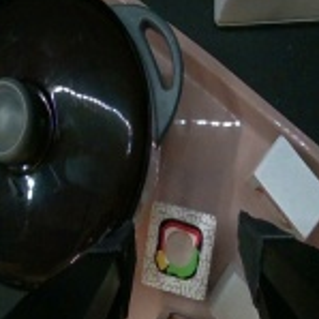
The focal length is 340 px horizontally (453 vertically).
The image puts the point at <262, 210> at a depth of 21 cm.
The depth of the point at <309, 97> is 21 cm.
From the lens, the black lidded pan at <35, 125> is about 14 cm away.
